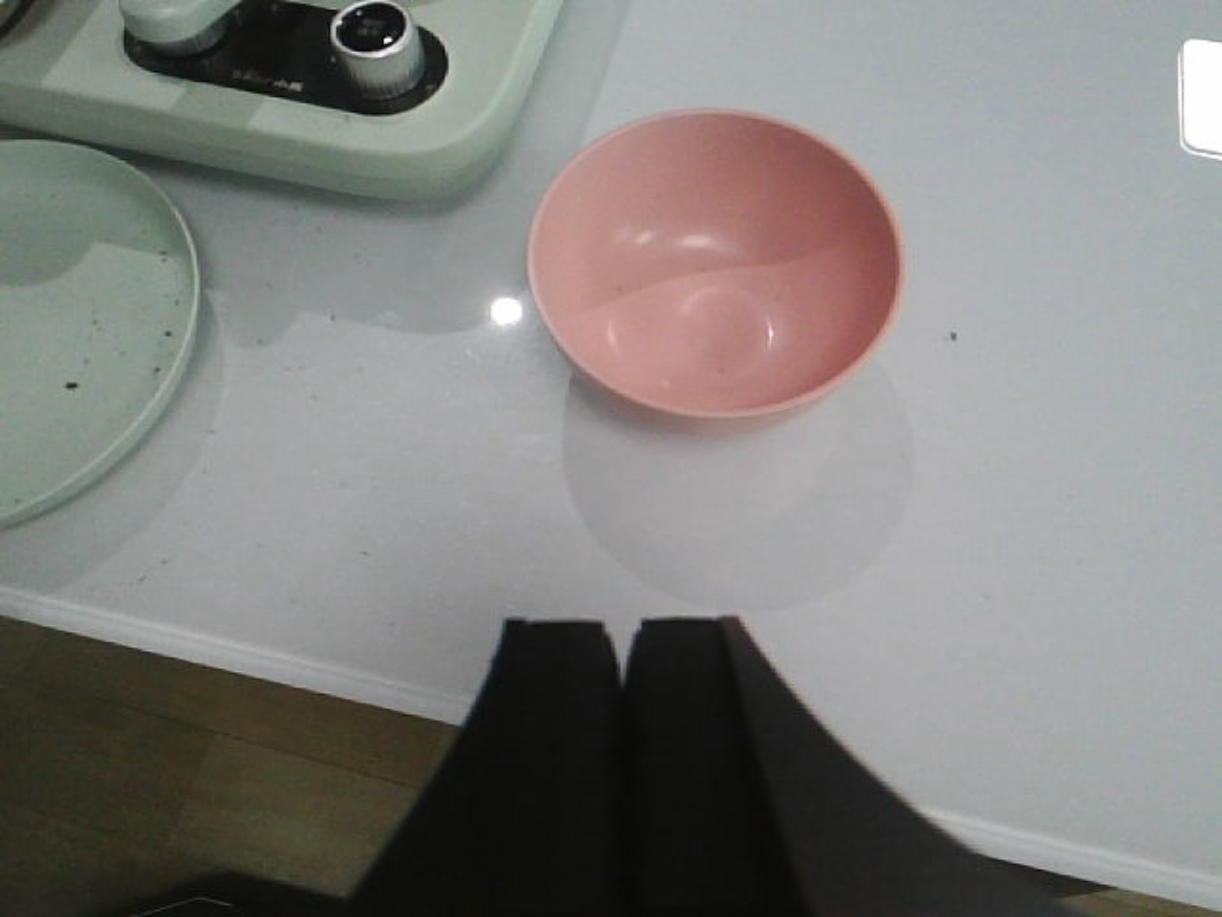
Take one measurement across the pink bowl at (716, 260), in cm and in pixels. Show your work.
True size ≈ 13.4 cm
Edges: (527, 265), (902, 265)
Size in pixels = 902 - 527 = 375 px
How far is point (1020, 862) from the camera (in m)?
0.309
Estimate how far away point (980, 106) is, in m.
0.448
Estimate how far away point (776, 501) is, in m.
0.361
